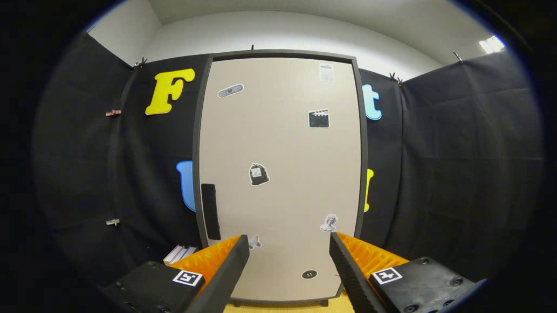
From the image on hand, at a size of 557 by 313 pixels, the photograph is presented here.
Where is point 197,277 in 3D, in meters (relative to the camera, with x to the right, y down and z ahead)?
(-0.046, 0.075, 0.066)

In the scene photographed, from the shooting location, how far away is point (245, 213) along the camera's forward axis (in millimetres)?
391

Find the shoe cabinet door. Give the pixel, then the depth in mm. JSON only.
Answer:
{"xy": [279, 175], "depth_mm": 395}

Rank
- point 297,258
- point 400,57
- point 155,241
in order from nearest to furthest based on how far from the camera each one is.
point 297,258 → point 155,241 → point 400,57

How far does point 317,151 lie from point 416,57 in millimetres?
1893

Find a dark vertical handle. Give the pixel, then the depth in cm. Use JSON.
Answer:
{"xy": [210, 211], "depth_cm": 38.5}

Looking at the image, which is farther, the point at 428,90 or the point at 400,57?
the point at 400,57

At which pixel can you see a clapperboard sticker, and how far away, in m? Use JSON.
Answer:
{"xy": [318, 118], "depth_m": 0.399}

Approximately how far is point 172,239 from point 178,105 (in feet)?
2.608

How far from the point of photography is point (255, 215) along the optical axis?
0.391 m

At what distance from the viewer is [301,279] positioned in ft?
1.271

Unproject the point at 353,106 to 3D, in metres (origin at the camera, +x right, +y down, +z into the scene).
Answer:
(0.186, -0.146, 0.400)

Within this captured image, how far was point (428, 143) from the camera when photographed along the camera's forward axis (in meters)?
0.751

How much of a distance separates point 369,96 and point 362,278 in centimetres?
105.9

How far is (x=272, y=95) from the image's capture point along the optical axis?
1.317 feet

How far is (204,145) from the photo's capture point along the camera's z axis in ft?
1.304

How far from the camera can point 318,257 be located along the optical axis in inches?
15.28

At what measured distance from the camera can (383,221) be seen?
3.013ft

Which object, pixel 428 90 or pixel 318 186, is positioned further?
pixel 428 90

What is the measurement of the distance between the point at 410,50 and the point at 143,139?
2.390 metres
